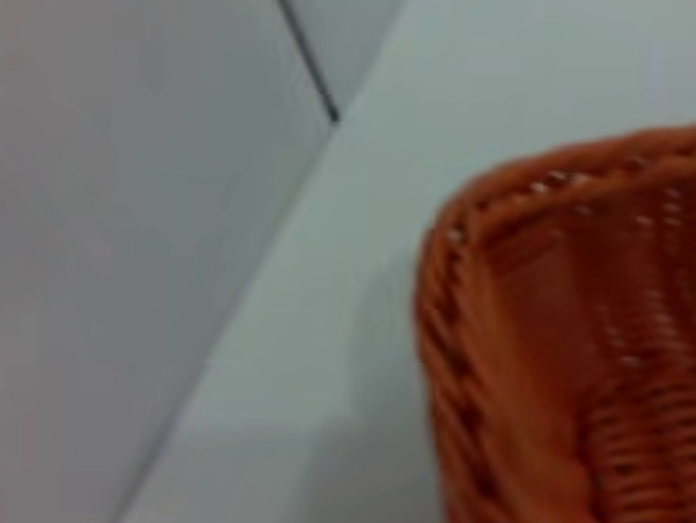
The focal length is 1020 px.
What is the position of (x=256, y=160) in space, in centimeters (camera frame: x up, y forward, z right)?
(3.6, 36.0, -3.2)

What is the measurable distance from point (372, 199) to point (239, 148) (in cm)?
6.9

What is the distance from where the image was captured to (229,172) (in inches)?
13.59

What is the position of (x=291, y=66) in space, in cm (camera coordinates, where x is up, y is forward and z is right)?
(7.0, 36.4, -2.0)

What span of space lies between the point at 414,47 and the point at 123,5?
186mm

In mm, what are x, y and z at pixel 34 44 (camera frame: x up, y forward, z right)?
(51, 239, -74)

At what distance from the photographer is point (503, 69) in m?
0.415

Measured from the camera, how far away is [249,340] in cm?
38.4

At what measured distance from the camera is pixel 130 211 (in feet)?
0.986

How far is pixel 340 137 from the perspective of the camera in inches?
16.17

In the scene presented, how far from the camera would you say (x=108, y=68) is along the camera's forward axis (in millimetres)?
267

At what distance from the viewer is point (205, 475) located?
14.49 inches

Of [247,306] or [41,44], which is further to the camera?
[247,306]

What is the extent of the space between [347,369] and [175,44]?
0.137m

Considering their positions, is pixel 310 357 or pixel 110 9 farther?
pixel 310 357

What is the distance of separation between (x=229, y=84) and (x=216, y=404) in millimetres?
121

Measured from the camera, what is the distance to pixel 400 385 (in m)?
0.363

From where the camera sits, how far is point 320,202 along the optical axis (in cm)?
40.1

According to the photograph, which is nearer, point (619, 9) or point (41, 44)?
point (41, 44)

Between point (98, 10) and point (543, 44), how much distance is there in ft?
0.710
